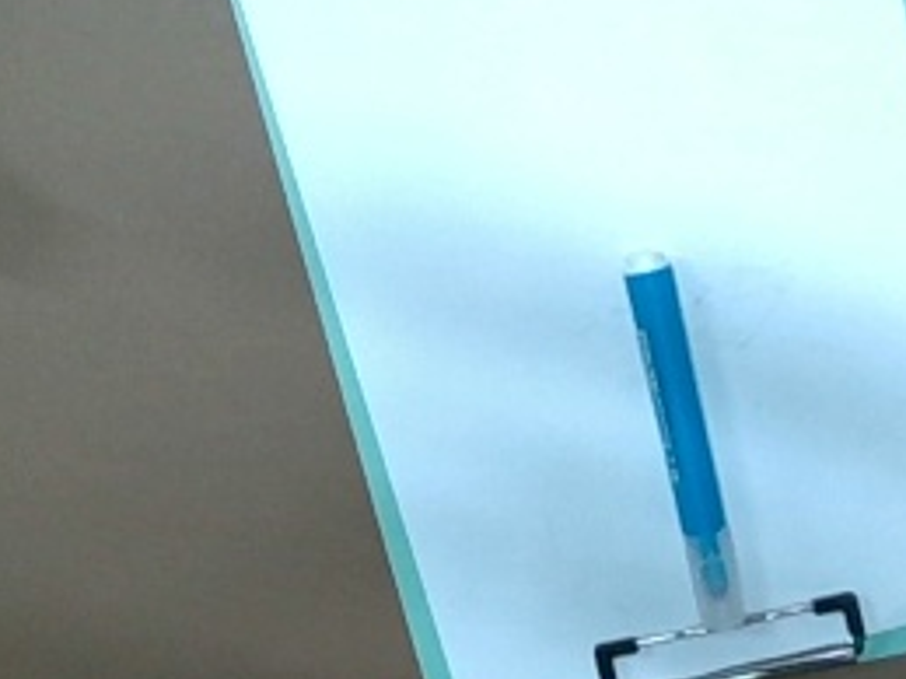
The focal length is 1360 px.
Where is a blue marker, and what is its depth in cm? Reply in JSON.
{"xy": [655, 302], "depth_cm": 44.9}
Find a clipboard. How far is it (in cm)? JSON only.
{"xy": [568, 26], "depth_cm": 44.6}
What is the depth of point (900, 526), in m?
0.474
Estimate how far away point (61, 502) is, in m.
0.491
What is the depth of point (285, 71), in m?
0.454
